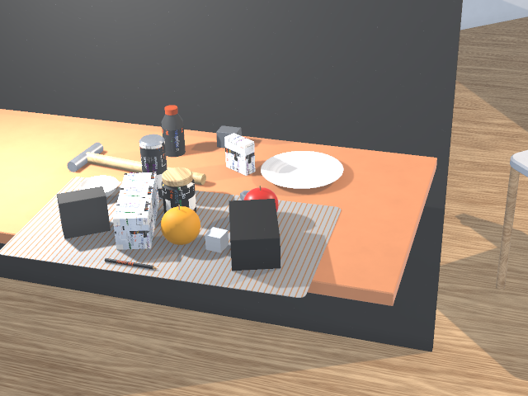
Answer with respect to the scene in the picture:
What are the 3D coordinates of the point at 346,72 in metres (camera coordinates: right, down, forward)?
(0.207, -0.314, 2.176)

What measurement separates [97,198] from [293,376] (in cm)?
95.4

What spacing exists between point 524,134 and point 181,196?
2.39 meters

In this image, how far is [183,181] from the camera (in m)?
1.75

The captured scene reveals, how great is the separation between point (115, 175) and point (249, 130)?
48.7cm

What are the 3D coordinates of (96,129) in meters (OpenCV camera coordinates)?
(-0.421, -0.171, 2.199)

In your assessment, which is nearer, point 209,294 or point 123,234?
point 123,234

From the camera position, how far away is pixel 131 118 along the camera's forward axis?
7.998 feet

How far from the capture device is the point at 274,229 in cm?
162.0

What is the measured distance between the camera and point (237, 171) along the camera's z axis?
6.481 ft

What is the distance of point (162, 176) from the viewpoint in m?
1.76

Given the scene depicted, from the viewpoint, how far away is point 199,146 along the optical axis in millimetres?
2100

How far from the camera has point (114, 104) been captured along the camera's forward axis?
2.43 metres

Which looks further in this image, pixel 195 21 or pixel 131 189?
pixel 195 21

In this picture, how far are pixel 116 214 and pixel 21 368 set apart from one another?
39.87 inches

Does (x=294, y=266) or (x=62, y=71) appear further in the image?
(x=62, y=71)

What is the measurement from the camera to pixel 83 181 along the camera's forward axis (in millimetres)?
1900
